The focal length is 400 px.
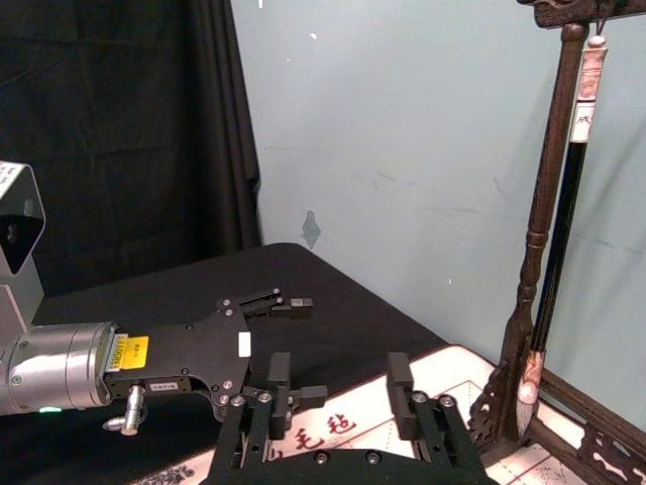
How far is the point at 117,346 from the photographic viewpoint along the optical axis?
10.88 inches

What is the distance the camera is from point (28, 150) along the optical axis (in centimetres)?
71.7

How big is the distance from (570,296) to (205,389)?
0.319m

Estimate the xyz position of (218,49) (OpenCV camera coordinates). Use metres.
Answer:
(-0.212, -0.402, 0.821)

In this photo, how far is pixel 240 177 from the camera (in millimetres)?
906

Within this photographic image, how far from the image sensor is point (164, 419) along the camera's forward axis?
0.391m

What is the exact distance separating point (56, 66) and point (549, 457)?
36.07 inches

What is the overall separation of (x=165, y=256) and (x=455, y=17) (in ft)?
2.556

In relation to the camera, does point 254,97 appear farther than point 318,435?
Yes

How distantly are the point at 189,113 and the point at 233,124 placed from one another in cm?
10.6

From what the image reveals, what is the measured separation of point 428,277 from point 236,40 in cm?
65.3

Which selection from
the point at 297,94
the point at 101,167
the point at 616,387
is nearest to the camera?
the point at 616,387

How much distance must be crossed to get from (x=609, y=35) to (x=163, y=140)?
2.616 feet

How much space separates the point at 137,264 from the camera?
2.946 feet

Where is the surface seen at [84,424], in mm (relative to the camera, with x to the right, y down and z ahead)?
(-233, 180, 389)

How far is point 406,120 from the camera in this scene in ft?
1.574

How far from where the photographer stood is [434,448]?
12.1 cm

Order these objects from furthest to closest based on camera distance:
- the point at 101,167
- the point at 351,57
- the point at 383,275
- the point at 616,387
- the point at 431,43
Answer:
the point at 101,167, the point at 383,275, the point at 351,57, the point at 431,43, the point at 616,387

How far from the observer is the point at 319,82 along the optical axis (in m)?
0.615

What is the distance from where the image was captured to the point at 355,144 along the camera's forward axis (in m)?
0.574

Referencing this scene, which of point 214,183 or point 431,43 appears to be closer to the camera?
point 431,43

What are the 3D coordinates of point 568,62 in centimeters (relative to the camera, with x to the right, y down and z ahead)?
(13.4, -9.7, 21.2)

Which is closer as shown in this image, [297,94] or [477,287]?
[477,287]
